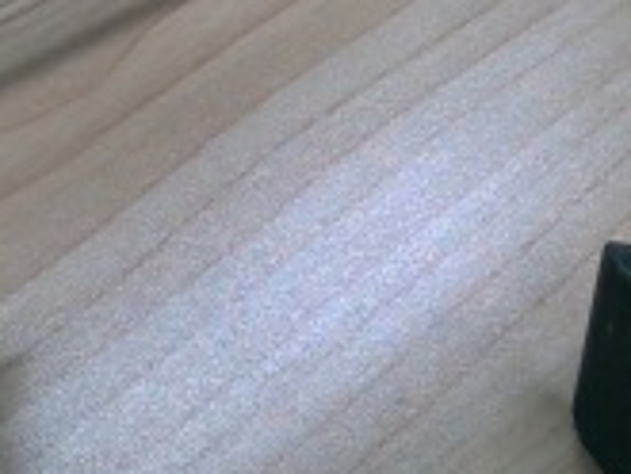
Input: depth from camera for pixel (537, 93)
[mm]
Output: 134 millimetres
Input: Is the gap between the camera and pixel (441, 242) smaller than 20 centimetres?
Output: yes
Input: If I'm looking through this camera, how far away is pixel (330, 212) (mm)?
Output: 119 millimetres
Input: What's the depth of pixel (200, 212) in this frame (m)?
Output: 0.117 metres
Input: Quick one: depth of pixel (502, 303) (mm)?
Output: 115 millimetres
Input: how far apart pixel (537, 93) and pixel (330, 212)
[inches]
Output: 1.5 inches
